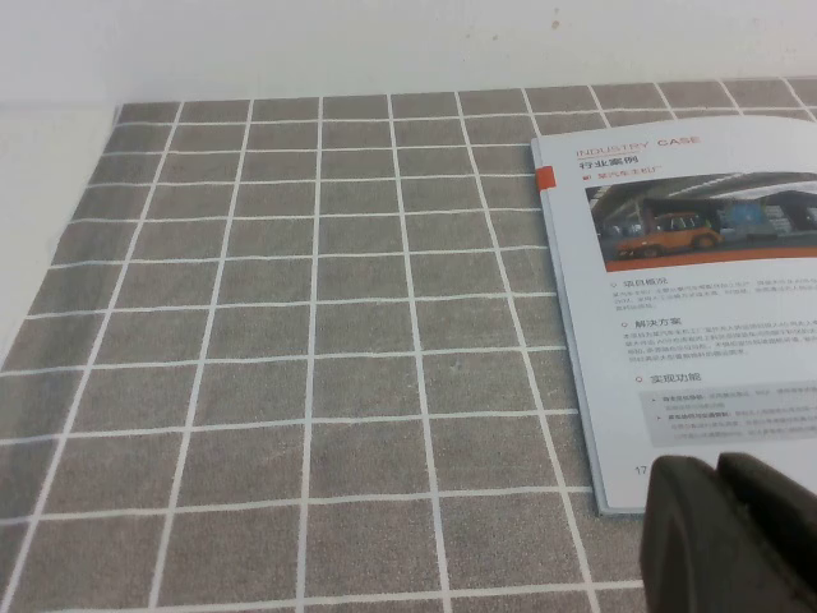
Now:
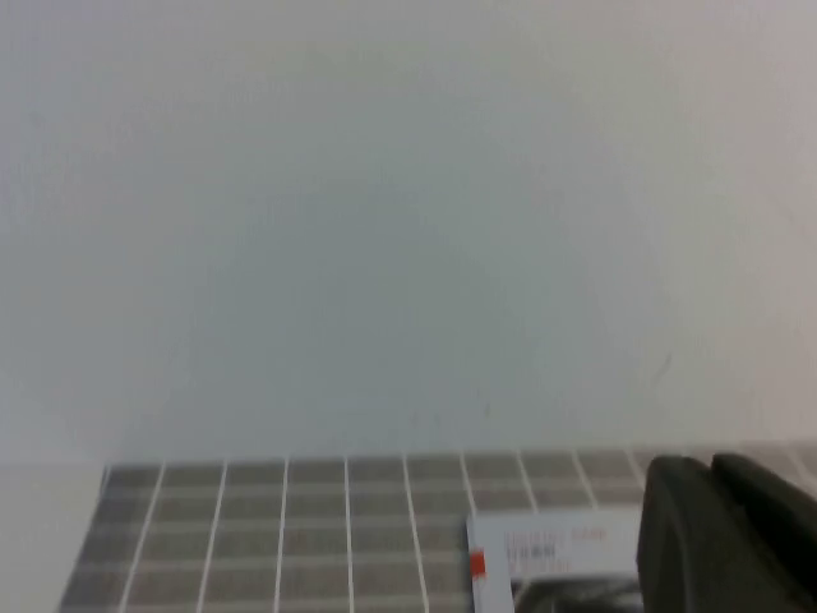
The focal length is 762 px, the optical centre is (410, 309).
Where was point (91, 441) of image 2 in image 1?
[95, 71]
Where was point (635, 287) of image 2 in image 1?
out of view
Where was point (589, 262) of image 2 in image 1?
out of view
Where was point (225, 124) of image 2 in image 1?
out of view
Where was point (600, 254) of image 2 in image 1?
out of view
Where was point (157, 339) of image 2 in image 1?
out of view
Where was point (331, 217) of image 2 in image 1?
out of view
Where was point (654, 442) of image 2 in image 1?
[752, 65]
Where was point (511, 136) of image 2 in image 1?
out of view
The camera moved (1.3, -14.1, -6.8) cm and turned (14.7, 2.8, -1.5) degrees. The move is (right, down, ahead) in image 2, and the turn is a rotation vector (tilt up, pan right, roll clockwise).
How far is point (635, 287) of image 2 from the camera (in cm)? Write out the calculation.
In image 1: out of view, so can't triangulate
Depth by eye: about 60.1 cm
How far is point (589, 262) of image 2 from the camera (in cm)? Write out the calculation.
In image 1: out of view, so can't triangulate
Depth by eye: about 58.5 cm
